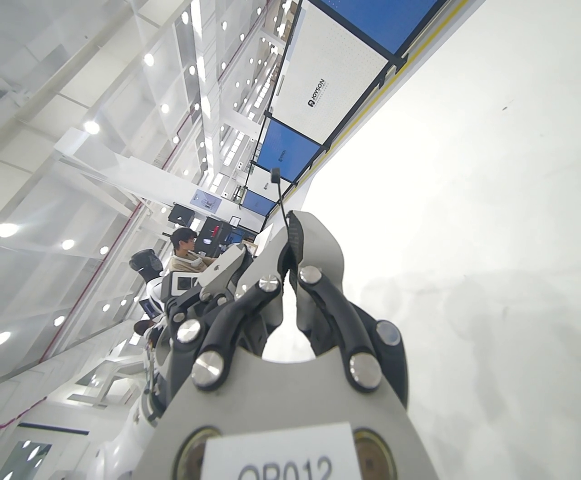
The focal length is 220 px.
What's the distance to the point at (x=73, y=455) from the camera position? 3.71 metres
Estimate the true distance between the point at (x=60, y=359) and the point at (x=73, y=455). 2.03 metres
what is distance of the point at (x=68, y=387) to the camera 4.48 metres
